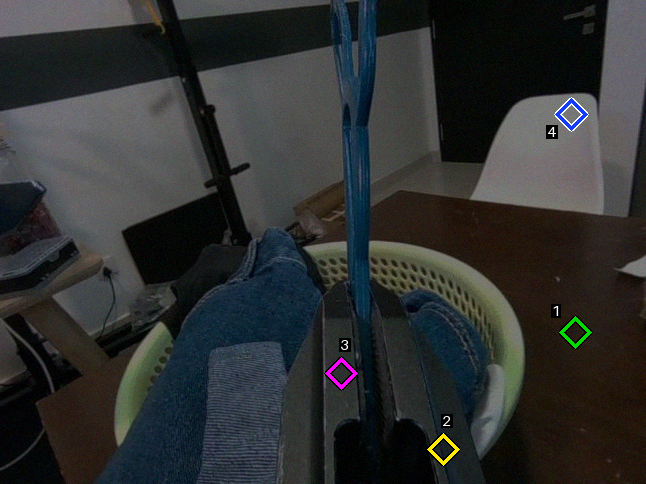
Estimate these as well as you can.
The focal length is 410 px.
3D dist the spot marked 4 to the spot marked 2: 46 inches
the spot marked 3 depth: 3 inches
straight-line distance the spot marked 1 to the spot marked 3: 16 inches
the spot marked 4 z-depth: 40 inches
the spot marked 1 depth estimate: 15 inches
